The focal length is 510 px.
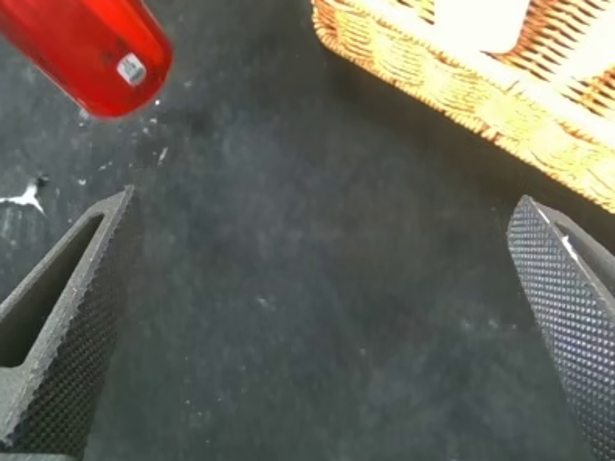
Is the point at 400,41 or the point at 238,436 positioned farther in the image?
the point at 238,436

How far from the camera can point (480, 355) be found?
24.7 cm

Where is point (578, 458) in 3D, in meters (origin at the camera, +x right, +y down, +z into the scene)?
(0.122, 0.103, 0.229)

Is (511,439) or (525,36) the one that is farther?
(525,36)

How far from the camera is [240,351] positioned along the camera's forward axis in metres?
0.27

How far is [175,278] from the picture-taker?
0.29 metres

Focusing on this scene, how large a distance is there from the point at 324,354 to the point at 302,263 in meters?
0.05

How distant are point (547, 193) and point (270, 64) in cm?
17.2

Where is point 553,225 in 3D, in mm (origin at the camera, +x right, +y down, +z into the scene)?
(50, -1, 105)

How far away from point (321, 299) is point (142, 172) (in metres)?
0.14

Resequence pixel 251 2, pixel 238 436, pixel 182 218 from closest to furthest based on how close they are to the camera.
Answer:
pixel 238 436 < pixel 182 218 < pixel 251 2

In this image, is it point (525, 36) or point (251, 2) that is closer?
point (525, 36)

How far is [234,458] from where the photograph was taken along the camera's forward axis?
26.2cm

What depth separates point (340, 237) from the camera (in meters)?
0.28

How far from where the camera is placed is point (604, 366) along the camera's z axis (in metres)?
0.09

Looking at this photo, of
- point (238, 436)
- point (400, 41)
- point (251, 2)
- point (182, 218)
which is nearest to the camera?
point (400, 41)

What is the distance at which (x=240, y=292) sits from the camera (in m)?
0.28

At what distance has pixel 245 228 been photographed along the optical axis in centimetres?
28.8

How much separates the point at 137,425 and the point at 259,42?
0.776ft

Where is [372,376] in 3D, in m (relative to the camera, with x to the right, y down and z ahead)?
(0.033, 0.073, 0.256)

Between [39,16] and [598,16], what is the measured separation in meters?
0.26

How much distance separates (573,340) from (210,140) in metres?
0.25

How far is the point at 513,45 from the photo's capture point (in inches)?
10.25
